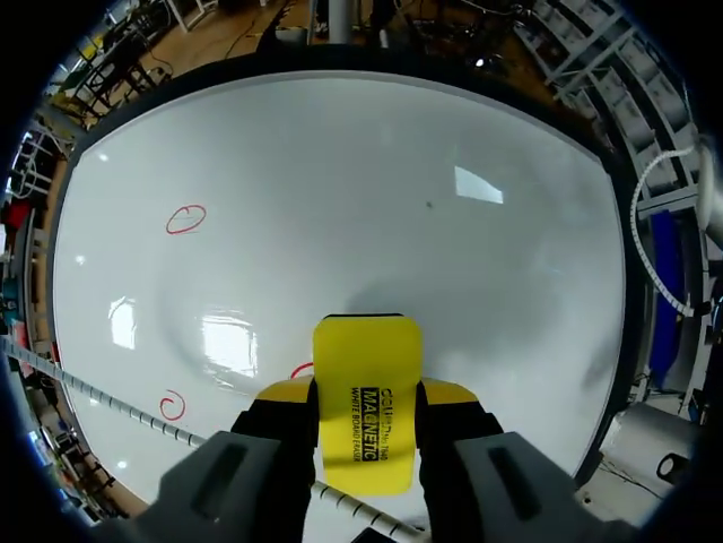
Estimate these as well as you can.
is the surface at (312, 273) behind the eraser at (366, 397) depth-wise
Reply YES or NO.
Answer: YES
